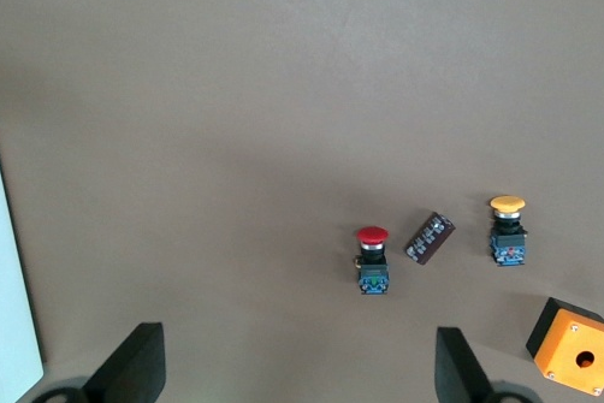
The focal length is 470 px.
1. For a person standing where the camera is and facing the same way, which hand, left or right, is farther from the yellow-capped button near column 507, row 203?
a. right b. left
b.
2. If the yellow-capped button near column 507, row 203 tows the red-capped button near column 371, row 236 behind it, which way is the pair heading in the image, right or left?
a. left b. right
b.
